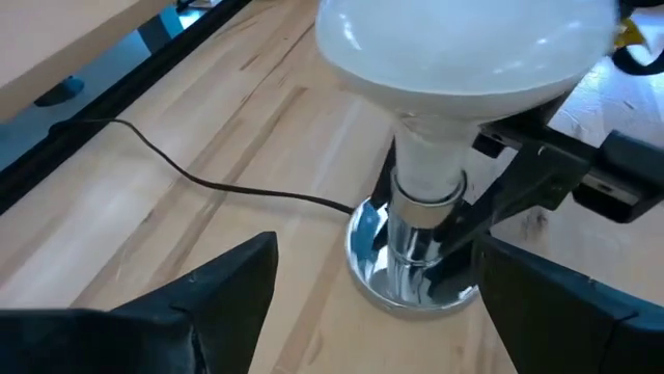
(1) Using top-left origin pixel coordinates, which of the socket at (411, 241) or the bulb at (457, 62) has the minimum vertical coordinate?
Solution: the bulb
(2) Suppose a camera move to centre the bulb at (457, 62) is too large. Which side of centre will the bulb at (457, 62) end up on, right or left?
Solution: left
